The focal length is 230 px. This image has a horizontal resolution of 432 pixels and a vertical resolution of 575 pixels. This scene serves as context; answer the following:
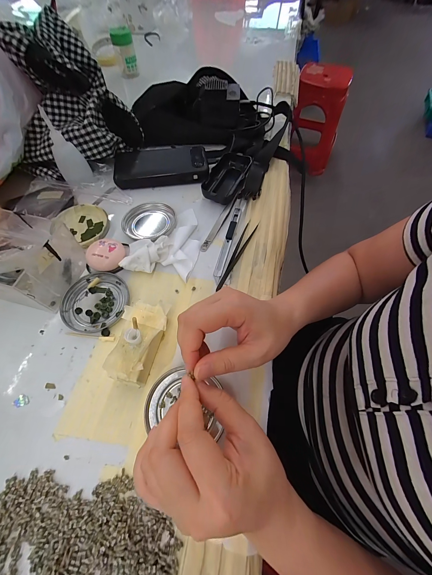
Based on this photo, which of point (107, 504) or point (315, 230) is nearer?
point (107, 504)

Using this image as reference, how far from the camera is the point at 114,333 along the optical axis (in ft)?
0.885

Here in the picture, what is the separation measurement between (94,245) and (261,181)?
0.270 metres

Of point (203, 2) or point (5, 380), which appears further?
point (203, 2)

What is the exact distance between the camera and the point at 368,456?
8.16 inches

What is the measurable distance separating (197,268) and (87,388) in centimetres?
18.7

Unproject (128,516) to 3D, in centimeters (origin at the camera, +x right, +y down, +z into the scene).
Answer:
(-7.3, 19.2, 19.1)

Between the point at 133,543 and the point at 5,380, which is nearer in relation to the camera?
the point at 133,543

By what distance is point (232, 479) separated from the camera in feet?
0.457

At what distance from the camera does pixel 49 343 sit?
0.869 feet

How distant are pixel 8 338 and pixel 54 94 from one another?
0.372 m

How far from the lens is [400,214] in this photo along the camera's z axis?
1657 millimetres

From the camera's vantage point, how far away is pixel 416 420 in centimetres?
18.2

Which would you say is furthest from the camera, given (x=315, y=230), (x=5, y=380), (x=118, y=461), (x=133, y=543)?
(x=315, y=230)

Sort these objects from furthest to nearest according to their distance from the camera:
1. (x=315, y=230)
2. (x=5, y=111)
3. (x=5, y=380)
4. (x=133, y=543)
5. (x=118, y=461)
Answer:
(x=315, y=230) → (x=5, y=111) → (x=5, y=380) → (x=118, y=461) → (x=133, y=543)

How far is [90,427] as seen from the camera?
22.5cm

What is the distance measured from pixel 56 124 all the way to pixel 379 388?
563 mm

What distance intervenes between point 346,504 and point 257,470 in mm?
206

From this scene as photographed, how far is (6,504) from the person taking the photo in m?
0.195

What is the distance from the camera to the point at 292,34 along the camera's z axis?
0.762 metres

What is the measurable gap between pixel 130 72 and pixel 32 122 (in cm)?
36.8

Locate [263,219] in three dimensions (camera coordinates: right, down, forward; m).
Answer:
(0.071, -0.101, 0.342)

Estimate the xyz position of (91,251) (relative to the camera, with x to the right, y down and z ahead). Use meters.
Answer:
(-0.162, -0.047, 0.298)
